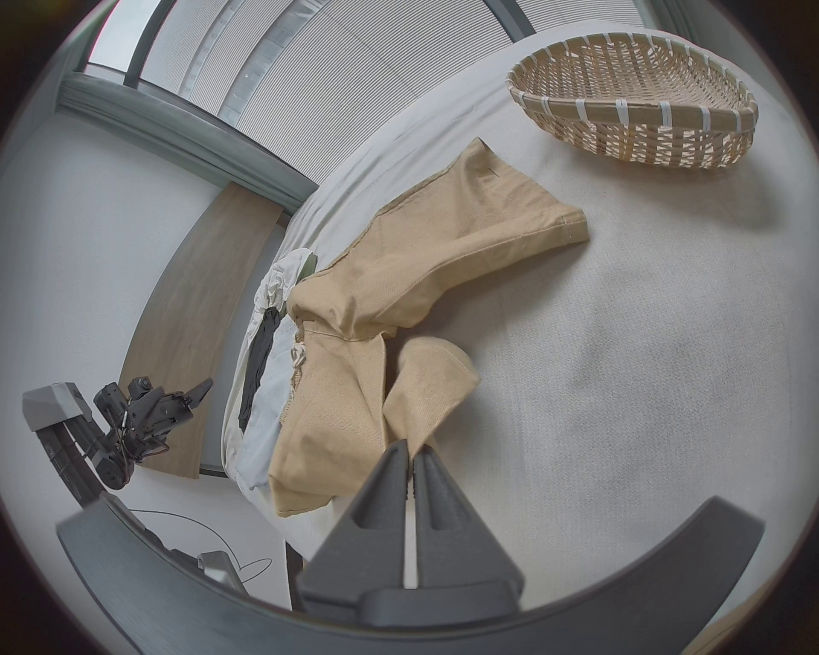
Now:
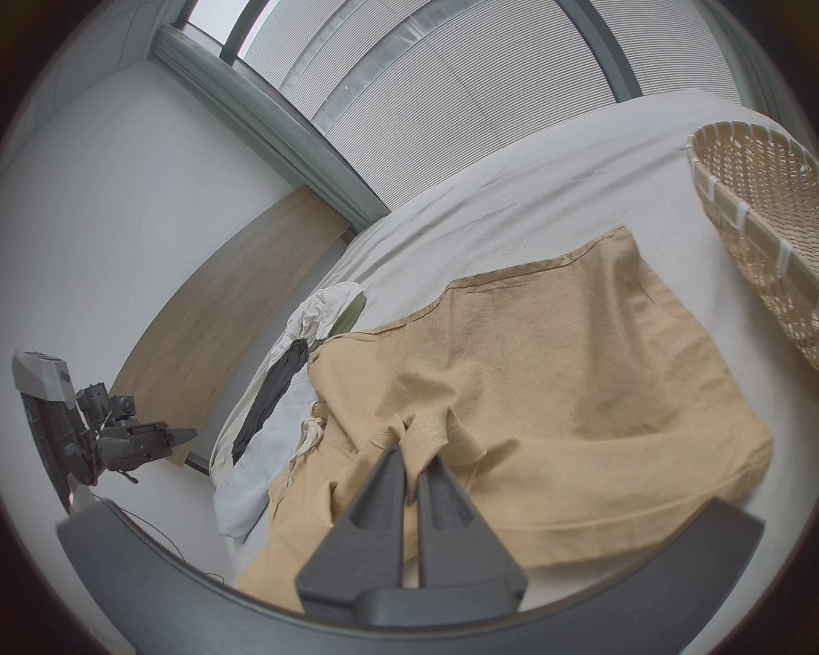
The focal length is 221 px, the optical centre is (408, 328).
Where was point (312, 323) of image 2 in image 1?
[276, 291]
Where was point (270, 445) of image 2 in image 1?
[271, 391]
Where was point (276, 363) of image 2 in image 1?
[255, 337]
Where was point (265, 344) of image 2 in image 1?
[237, 335]
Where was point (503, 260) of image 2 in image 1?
[408, 187]
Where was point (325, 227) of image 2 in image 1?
[260, 217]
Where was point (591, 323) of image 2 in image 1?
[458, 198]
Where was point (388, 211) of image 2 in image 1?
[316, 185]
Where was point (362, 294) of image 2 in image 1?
[313, 254]
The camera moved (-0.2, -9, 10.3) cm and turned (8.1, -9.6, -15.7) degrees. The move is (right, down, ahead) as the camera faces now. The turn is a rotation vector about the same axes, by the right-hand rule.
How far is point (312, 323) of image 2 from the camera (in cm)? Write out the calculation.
In image 1: (276, 291)
Lens distortion: too large to triangulate
Depth by eye ≈ 52.0 cm
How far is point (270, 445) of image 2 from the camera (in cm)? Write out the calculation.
In image 1: (271, 391)
Lens distortion: too large to triangulate
Depth by eye ≈ 31.8 cm
